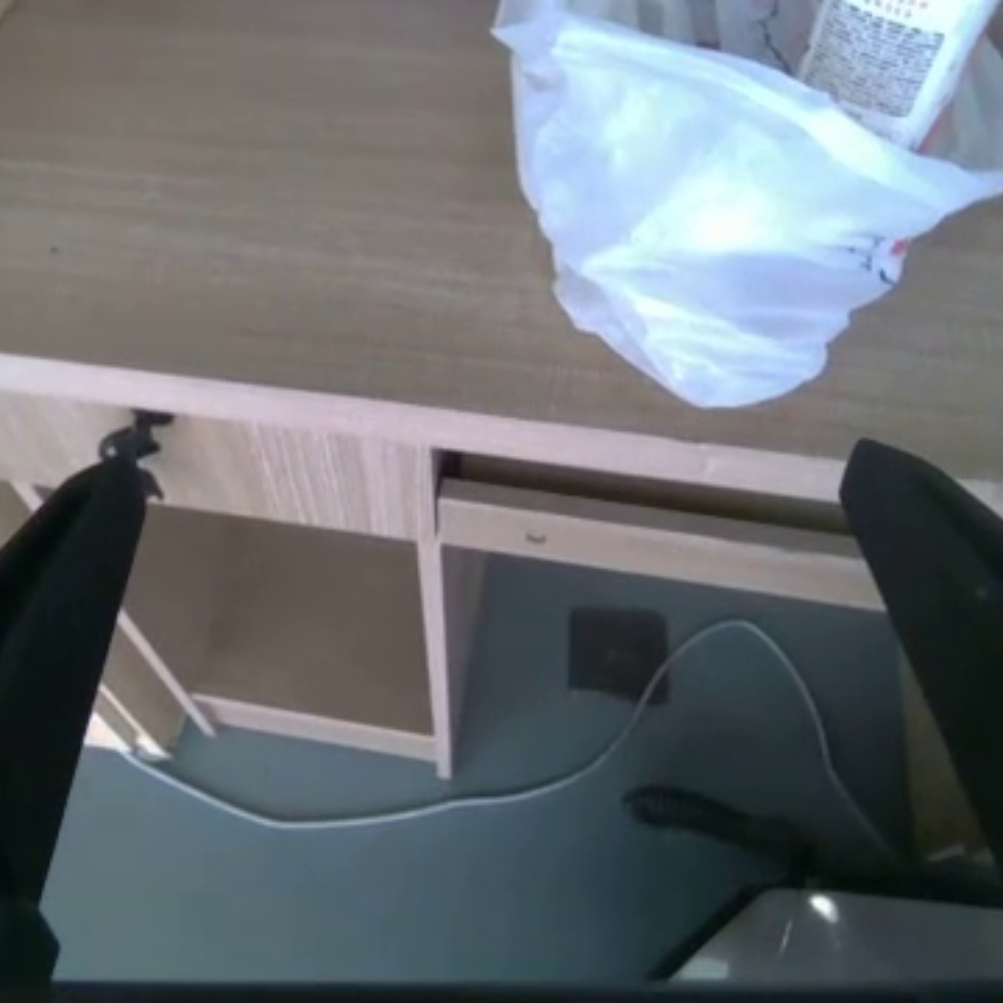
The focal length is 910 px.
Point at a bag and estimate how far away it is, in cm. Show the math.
Location: (728, 207)
Edges: (530, 203), (976, 203)
Apparent size = 976 − 530 = 446 px
Real size ≈ 17.2 cm
Depth = focal length × real size / apparent size = 910 × 17.2 / 446 = 35.1 cm
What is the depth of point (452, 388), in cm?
40.1
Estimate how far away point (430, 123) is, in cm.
49.3
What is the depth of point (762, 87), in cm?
31.2
